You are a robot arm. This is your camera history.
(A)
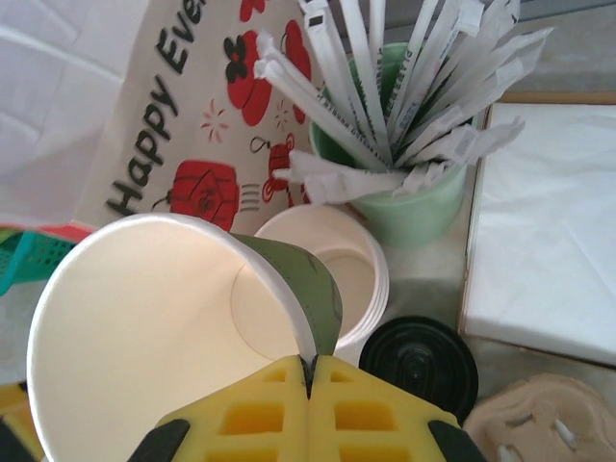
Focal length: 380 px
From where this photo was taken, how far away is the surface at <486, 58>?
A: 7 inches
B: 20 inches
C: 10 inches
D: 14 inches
A: 7 inches
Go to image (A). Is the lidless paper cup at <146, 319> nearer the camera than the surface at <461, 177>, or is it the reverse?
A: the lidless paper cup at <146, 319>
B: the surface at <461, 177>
A: the lidless paper cup at <146, 319>
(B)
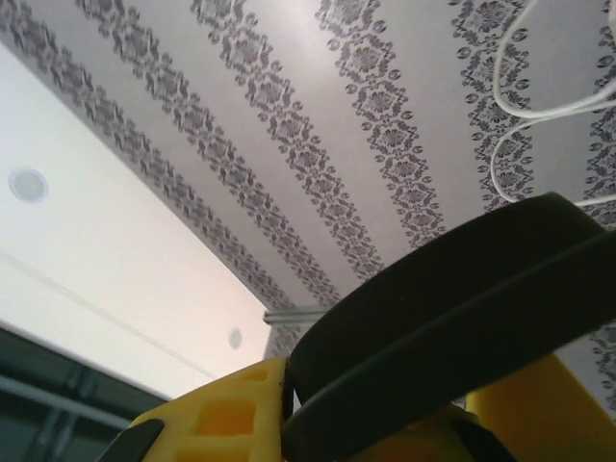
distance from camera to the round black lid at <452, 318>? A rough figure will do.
2 inches
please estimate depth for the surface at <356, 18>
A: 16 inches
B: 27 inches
A: 16 inches
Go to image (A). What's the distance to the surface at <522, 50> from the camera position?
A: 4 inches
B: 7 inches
B: 7 inches
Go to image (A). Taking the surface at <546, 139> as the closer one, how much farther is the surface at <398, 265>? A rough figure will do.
2 inches
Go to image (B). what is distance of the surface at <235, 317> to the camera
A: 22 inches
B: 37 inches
B: 37 inches
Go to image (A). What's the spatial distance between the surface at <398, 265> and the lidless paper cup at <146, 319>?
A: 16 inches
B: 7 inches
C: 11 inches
C: 11 inches
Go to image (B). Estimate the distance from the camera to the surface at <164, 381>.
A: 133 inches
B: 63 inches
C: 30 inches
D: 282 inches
C: 30 inches
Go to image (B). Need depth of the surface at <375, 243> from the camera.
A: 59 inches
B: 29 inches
B: 29 inches
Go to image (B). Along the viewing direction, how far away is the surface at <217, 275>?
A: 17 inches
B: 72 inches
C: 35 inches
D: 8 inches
C: 35 inches
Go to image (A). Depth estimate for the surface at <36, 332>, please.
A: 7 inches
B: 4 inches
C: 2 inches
B: 4 inches
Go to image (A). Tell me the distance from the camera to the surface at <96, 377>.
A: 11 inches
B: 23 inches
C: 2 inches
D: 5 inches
D: 5 inches
